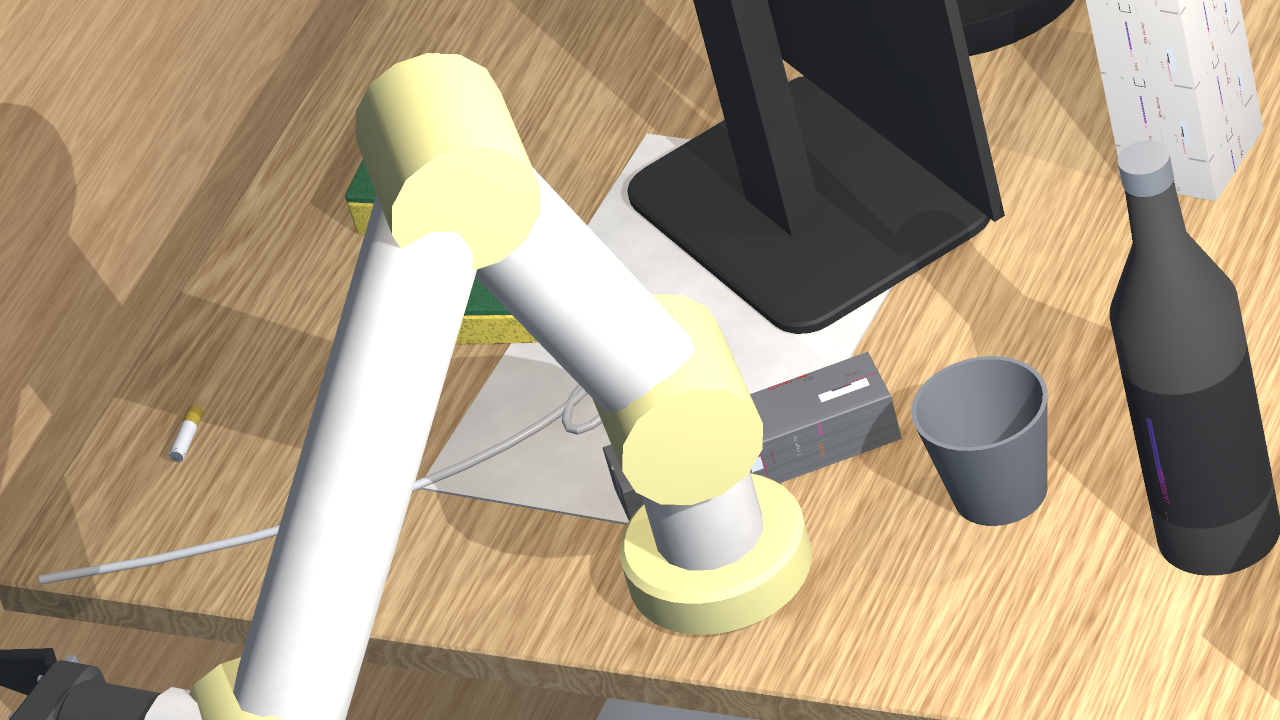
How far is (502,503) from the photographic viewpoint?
3.543 m

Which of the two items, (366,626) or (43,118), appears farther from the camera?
(43,118)

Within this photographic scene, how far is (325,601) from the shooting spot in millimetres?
3172

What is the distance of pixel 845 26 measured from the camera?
3460mm

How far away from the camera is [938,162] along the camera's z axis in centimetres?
344.6

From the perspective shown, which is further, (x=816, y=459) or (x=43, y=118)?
(x=43, y=118)

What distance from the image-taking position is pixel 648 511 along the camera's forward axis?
339.7 centimetres

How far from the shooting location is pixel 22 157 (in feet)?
12.212

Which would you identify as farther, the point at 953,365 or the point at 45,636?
the point at 45,636

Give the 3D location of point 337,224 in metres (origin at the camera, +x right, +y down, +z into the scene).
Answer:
(-0.206, -0.092, 3.790)

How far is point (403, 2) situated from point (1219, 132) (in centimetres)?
66.3

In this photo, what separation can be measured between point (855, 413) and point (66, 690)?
544 mm

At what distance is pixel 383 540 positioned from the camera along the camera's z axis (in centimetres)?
318.5

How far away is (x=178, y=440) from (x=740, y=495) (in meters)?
0.448

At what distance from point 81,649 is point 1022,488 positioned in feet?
2.558

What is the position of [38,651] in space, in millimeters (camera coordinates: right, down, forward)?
(-356, 173, 3298)

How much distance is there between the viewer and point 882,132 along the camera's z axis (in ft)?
11.482

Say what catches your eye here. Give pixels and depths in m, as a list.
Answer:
- cup (987, 436): 3.461 m
- monitor (815, 166): 3.707 m
